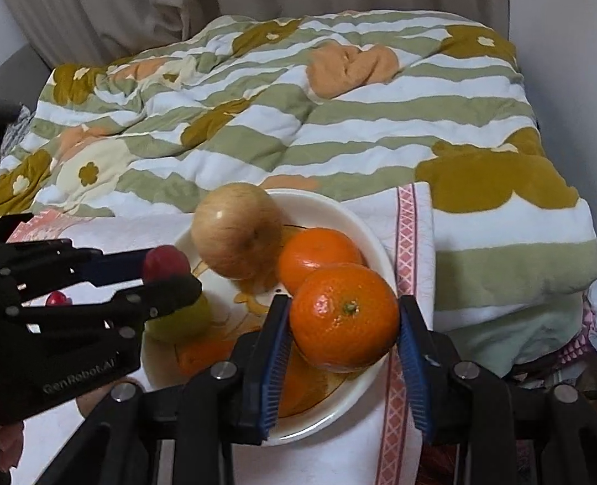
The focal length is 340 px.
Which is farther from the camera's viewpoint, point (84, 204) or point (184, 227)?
point (84, 204)

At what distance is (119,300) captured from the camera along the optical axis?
14.5 centimetres

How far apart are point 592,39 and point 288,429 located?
82.5cm

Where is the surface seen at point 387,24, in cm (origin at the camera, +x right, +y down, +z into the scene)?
(25.3, -65.9, 84.9)

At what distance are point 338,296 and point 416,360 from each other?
0.101 feet

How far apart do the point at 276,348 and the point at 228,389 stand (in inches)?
0.76

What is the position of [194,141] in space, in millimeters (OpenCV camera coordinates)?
(-240, -224, 723)

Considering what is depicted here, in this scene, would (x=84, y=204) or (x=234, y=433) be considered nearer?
(x=234, y=433)

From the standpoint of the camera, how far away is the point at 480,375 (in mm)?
68

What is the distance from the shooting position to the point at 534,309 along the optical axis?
1.277 feet

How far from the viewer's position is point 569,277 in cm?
30.9

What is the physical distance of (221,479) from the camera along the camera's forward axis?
0.157 feet

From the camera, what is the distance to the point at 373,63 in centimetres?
69.6

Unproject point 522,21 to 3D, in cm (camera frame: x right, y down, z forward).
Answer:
(66.7, -68.0, 70.6)

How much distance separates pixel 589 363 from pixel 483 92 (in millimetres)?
637

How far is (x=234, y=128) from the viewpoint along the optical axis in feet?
2.083

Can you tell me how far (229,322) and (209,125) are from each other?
0.572m

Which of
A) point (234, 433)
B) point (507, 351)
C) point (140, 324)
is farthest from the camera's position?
point (507, 351)

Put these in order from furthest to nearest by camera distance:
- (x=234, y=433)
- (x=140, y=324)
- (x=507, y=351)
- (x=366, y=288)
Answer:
(x=507, y=351), (x=140, y=324), (x=366, y=288), (x=234, y=433)

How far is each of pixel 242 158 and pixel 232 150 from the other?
0.026m

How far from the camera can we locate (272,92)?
678mm

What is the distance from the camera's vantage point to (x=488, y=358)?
460 millimetres

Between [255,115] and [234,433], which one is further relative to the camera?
[255,115]
